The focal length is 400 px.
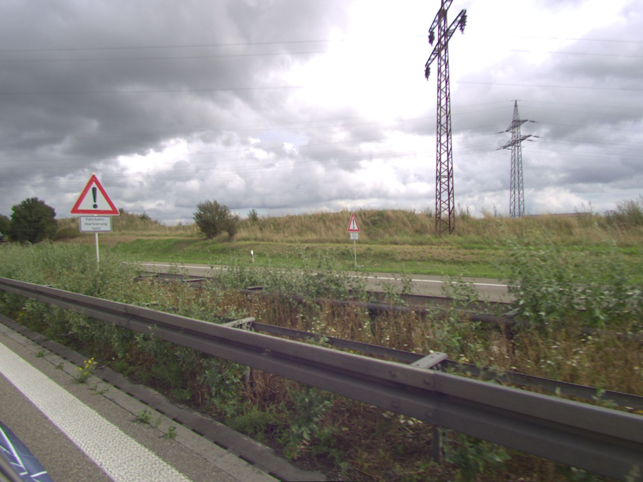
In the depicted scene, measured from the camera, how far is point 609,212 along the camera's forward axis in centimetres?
2237

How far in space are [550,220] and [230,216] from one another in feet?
85.9

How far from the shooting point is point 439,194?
25486 millimetres

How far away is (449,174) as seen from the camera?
86.1 feet

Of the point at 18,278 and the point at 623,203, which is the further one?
the point at 623,203

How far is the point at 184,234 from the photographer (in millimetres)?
43949

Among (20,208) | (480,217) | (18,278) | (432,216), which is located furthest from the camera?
(20,208)

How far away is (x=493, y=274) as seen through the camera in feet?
52.0

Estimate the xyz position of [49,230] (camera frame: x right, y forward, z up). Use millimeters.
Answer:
(-47990, 71058, 1747)

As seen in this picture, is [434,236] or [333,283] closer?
[333,283]

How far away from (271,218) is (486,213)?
2160 cm

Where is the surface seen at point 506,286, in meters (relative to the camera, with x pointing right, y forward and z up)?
(5.66, 12.20, -1.35)

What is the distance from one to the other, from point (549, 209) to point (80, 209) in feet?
84.1

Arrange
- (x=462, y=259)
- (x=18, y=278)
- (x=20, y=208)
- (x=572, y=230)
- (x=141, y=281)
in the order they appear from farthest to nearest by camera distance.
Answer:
(x=20, y=208) > (x=572, y=230) > (x=462, y=259) > (x=18, y=278) > (x=141, y=281)

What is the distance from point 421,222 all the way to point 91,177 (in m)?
24.2

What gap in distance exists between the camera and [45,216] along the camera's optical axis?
264ft

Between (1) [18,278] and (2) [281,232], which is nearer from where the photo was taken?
(1) [18,278]

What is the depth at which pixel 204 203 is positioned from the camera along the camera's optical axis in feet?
118

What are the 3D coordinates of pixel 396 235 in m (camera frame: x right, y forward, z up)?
(5.49, 29.14, 0.35)

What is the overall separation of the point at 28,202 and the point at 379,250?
83332 millimetres

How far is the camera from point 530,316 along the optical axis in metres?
3.67

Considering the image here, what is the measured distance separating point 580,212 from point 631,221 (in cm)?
319

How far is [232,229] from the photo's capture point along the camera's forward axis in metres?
34.0
